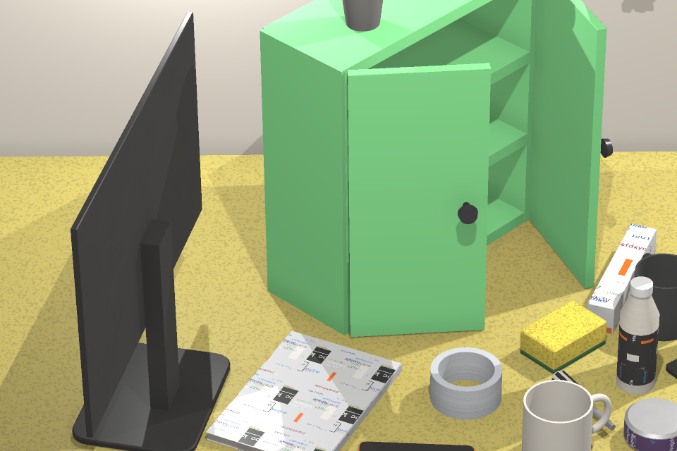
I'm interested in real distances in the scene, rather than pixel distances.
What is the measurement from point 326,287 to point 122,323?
1.335ft

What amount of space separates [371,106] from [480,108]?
144 mm

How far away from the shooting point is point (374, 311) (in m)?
3.943

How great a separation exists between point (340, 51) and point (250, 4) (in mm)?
457

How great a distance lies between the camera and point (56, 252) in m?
4.142

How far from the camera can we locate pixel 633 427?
3.746 meters

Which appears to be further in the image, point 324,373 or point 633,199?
point 633,199

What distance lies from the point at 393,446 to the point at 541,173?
1.807 feet

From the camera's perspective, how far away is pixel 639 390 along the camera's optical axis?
3.854 meters

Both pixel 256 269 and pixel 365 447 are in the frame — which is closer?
pixel 365 447

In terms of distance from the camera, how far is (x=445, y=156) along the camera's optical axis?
3.805m

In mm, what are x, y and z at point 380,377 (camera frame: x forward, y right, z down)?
(3873, 57, 205)

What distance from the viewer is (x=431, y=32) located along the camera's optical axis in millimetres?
3836

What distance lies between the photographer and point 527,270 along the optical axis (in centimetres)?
409.3

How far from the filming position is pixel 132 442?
3769mm

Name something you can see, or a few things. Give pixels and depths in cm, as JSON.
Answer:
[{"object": "monitor", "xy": [138, 276], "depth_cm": 369.1}, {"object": "box", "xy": [621, 275], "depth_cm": 400.9}]

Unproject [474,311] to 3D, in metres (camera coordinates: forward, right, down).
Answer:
(3.955, 0.187, 0.118)

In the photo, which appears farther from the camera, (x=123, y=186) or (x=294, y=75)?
(x=294, y=75)
